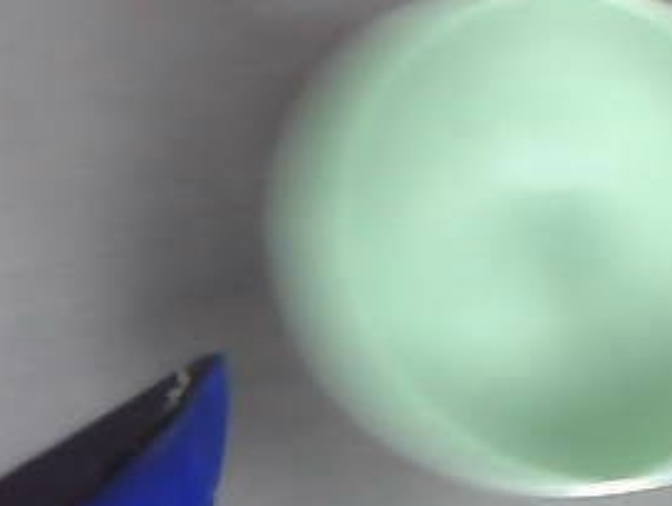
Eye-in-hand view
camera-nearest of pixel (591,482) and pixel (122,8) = pixel (591,482)
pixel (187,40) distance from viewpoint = 43.6 cm
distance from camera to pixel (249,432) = 39.2 cm
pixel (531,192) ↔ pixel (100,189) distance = 15.6 cm
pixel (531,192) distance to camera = 38.3 cm
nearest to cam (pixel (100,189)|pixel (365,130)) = pixel (365,130)
